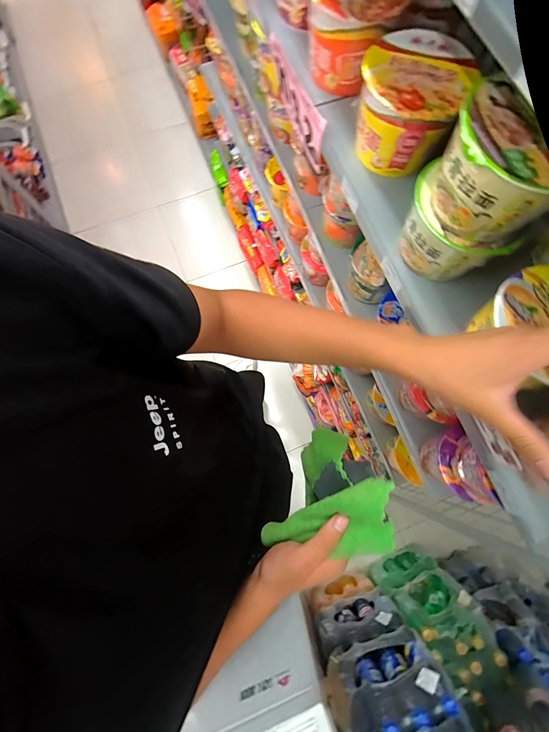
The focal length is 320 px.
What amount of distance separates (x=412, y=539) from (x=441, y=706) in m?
0.802

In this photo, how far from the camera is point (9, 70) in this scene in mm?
1822

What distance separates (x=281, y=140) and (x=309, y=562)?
900 mm

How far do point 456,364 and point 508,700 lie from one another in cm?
120.0

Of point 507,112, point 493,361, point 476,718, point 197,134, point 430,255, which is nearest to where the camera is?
point 493,361

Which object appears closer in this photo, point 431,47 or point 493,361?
point 493,361

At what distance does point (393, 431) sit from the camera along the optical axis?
87.4 centimetres

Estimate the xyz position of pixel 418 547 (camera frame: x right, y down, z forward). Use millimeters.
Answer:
(643, 807, 1435)

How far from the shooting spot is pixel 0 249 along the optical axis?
156mm

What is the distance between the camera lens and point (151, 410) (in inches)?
9.46

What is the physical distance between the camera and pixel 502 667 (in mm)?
940

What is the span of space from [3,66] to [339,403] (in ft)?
8.682

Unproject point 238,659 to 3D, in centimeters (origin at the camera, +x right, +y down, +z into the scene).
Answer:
(-9.5, 77.6, 85.0)

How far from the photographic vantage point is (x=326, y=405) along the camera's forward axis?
4.463ft

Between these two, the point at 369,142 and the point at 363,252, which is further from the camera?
the point at 363,252

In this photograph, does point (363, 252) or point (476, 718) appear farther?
point (476, 718)

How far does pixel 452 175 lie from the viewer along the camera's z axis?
0.327 m

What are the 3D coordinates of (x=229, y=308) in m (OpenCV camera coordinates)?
(-0.049, -0.064, 0.355)

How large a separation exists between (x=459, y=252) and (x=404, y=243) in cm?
8.4

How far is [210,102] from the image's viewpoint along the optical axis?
1.575 metres

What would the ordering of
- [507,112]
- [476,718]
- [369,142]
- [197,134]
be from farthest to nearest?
1. [197,134]
2. [476,718]
3. [369,142]
4. [507,112]

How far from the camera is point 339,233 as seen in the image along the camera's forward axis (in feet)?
2.387

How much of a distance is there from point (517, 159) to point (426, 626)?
120.2cm
